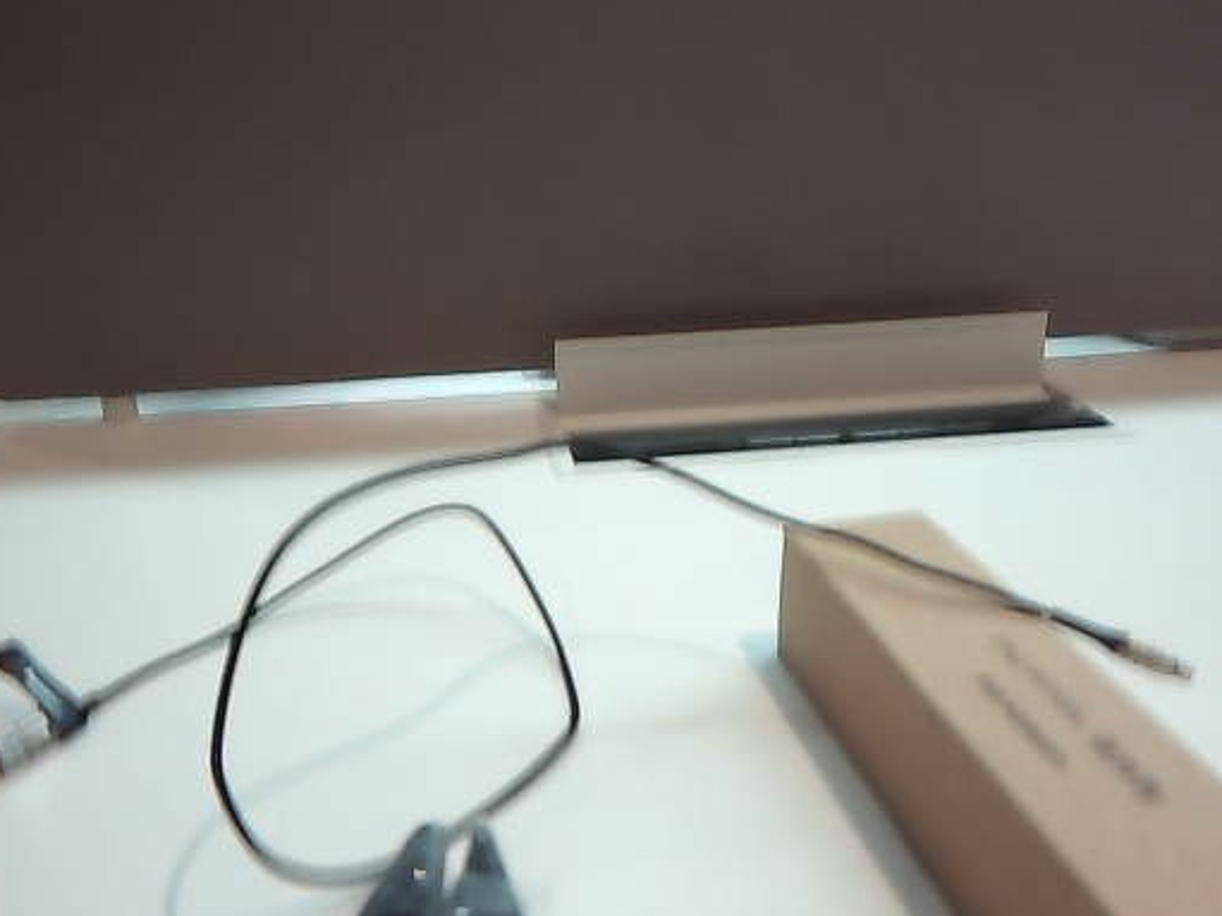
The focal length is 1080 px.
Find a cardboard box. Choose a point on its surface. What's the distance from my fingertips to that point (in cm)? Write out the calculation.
Where the fingertips would meet: pixel (454, 866), depth ≈ 9.5 cm
Cardboard box: pixel (1101, 864), depth ≈ 29.6 cm
Ahead = object depth − fingertip depth = 29.6 − 9.5 = 20.1 cm
Right of the fingertips ≈ 15.6 cm
Down from the fingertips ≈ 8.0 cm
Distance = √(ahead² + right² + down²) = √(20.1² + 15.6² + 8.0²) = 26.7 cm
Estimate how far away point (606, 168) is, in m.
0.756
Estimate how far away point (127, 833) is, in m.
0.407
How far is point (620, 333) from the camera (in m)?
0.812
